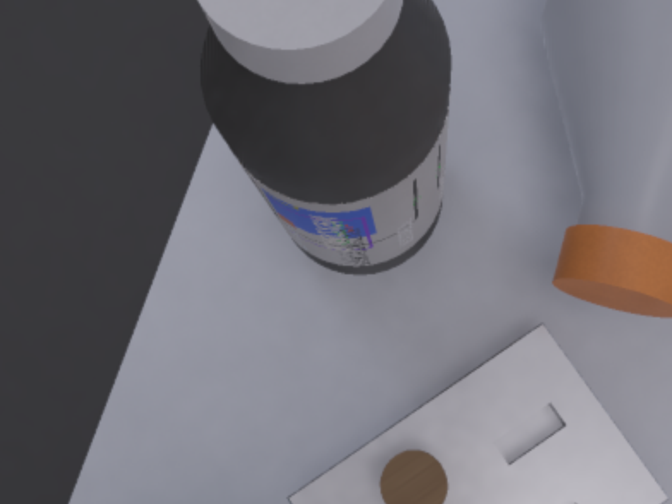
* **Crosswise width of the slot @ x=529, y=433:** 0.3 inches
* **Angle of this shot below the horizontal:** 78°
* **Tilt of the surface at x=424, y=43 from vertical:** 19°
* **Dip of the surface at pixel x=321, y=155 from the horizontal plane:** 71°
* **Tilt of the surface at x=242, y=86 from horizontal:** 71°
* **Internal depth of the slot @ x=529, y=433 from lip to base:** 0.3 inches
